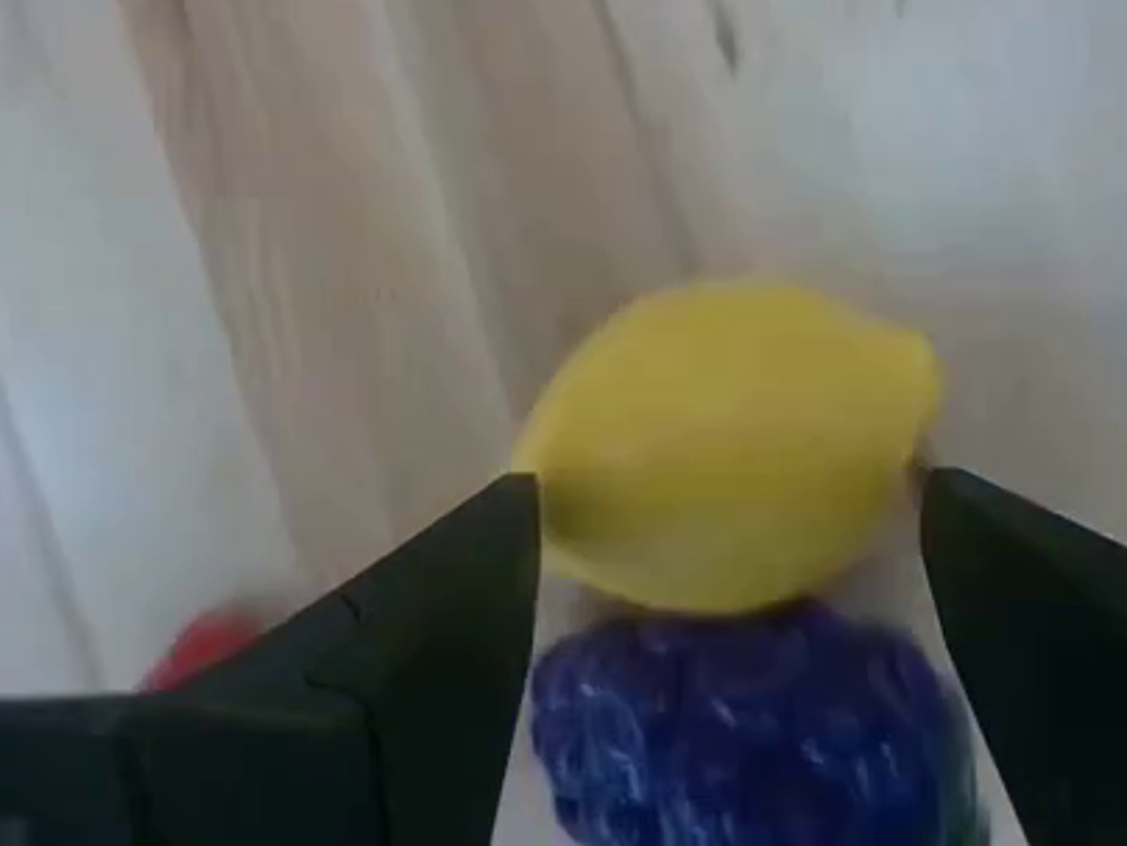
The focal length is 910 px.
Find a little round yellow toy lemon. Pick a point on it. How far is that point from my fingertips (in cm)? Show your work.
Where the fingertips would meet: pixel (737, 503), depth: about 10.9 cm
Little round yellow toy lemon: pixel (735, 411), depth: about 10.4 cm
Forward = object depth - fingertip depth = 10.4 - 10.9 = -0.5 cm
Right of the fingertips: about -0.1 cm
Down from the fingertips: about -1.1 cm
Distance = sqrt(forward^2 + right^2 + down^2) = sqrt((-0.5)^2 + (-0.1)^2 + (-1.1)^2) = 1.2 cm
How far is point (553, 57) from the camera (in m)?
0.142
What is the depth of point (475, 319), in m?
0.147
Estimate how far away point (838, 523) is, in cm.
10.6
